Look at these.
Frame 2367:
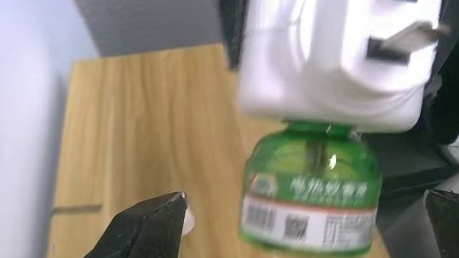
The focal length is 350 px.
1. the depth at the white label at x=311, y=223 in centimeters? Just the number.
9.0
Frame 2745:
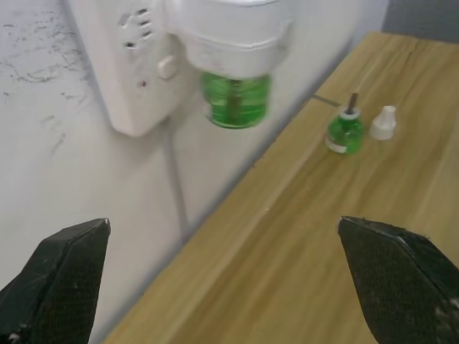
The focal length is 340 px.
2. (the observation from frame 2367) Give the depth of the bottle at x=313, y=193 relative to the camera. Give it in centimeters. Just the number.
9.0
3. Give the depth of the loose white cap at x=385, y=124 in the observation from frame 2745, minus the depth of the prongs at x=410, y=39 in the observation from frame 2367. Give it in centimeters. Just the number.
33.9
